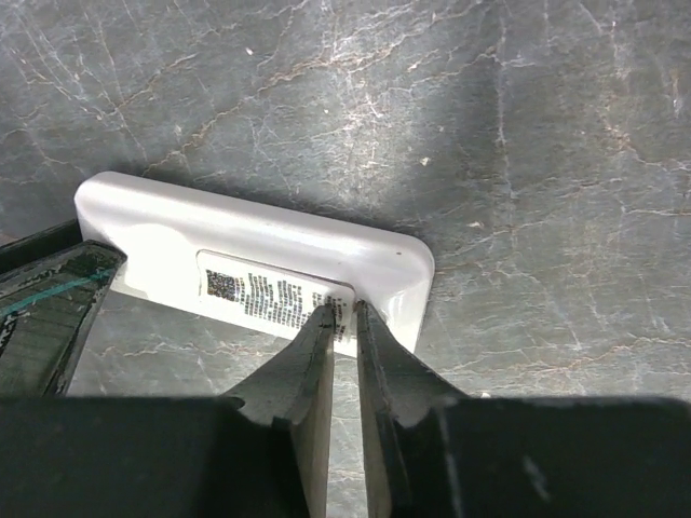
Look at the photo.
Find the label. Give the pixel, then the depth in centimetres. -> 265,295, 15.8 cm
